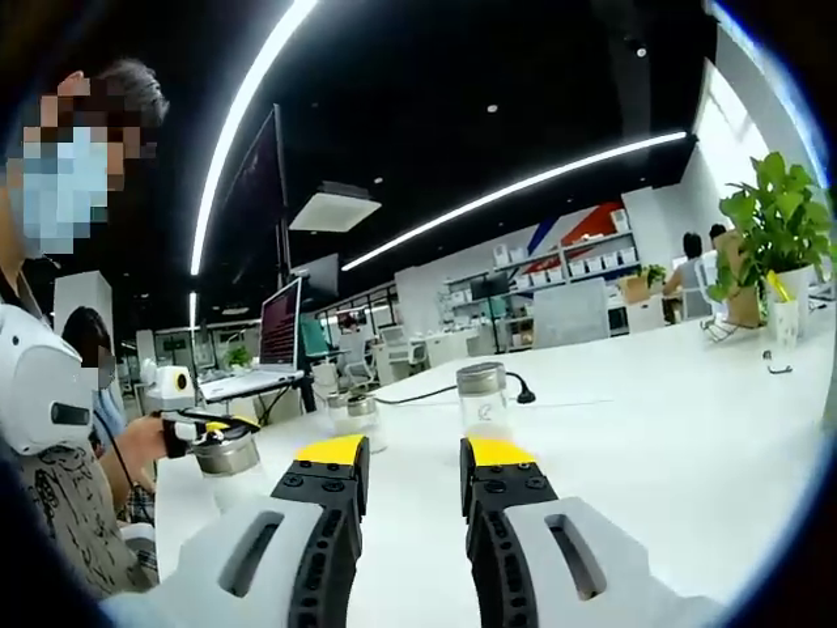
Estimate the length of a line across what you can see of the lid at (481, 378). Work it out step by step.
True size ≈ 5.4 cm
Edges: (456, 384), (505, 374)
Apparent size = sqrt((505 - 456)^2 + (384 - 374)^2) = 50 px
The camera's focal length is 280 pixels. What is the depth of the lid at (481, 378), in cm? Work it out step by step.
Depth = focal length * true size / apparent size = 280 * 5.4 / 50 = 30.2 cm
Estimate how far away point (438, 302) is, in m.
5.72
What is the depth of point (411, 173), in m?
3.06
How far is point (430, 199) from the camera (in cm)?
379.5
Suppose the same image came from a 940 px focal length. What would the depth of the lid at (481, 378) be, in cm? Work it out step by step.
Depth = focal length * true size / apparent size = 940 * 5.4 / 50 = 101.5 cm
